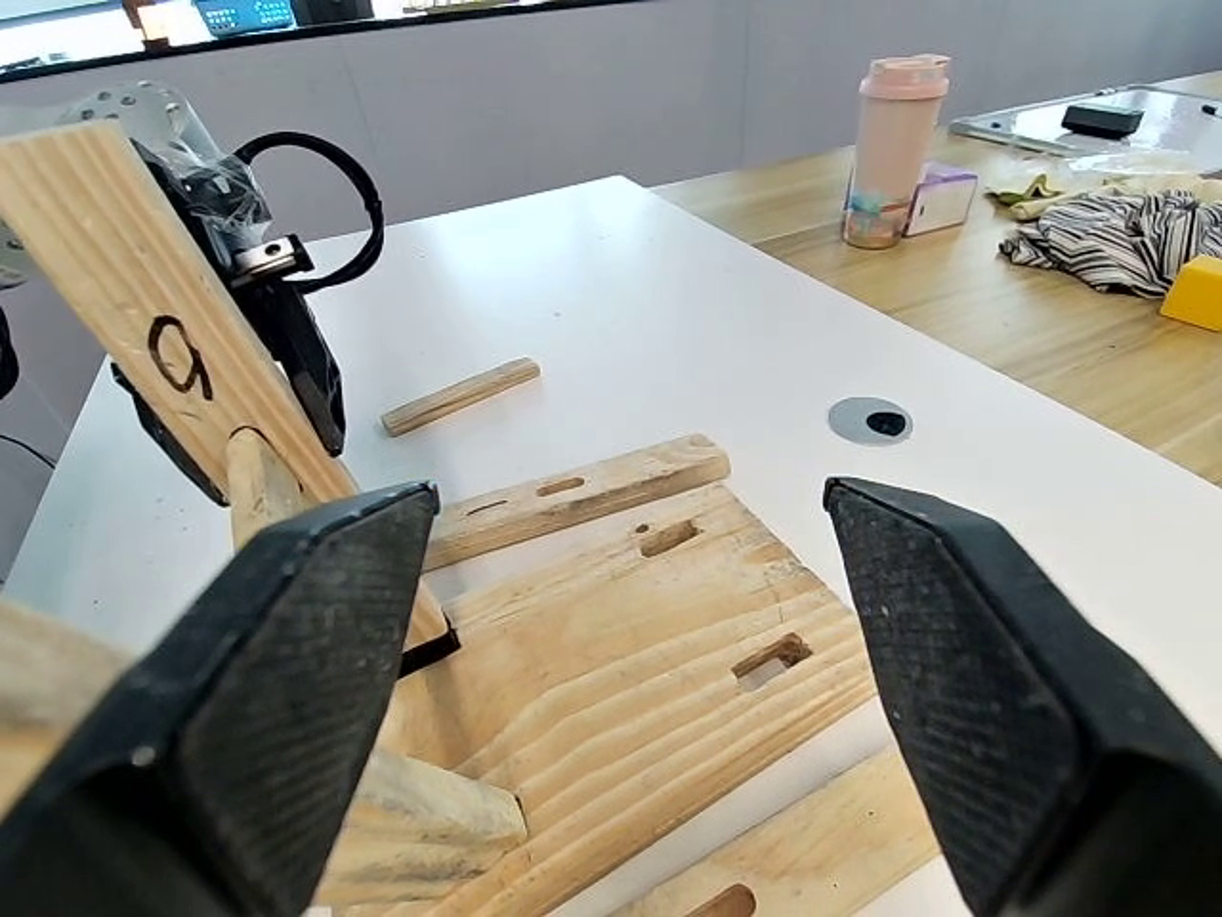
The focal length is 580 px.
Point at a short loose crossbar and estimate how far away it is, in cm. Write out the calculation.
Position in the image: (459, 398)
Opposite edges: (385, 427), (536, 364)
Apparent span = √((536 - 385)² + (427 - 364)²) = 164 px
Real span ≈ 13.5 cm
Distance from the camera = focal length · real span / apparent span = 580 · 13.5 / 164 = 47.7 cm
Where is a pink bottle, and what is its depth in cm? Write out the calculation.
Position in the image: (898, 144)
Opposite edges: (856, 139), (926, 160)
Apparent span = √((926 - 856)² + (160 - 139)²) = 73 px
Real span ≈ 7.5 cm
Distance from the camera = focal length · real span / apparent span = 580 · 7.5 / 73 = 59.6 cm
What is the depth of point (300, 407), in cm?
21.2
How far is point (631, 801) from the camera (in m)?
0.209
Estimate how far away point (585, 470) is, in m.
0.388
